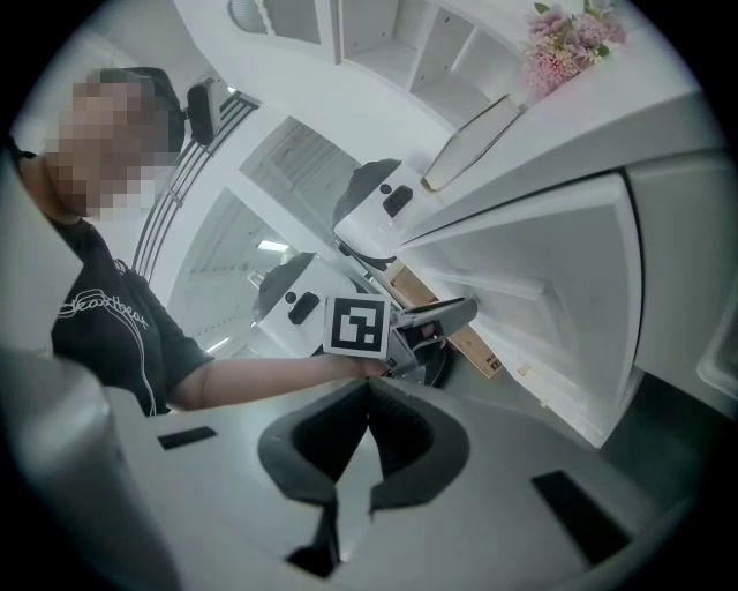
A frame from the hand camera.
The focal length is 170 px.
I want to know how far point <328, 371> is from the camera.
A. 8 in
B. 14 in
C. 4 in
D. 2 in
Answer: A.
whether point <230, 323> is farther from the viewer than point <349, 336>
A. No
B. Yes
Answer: B.
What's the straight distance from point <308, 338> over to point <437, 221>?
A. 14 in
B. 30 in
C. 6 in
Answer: B.
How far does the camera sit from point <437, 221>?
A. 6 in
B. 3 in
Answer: A.
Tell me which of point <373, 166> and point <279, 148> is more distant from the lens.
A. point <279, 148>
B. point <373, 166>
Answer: A.
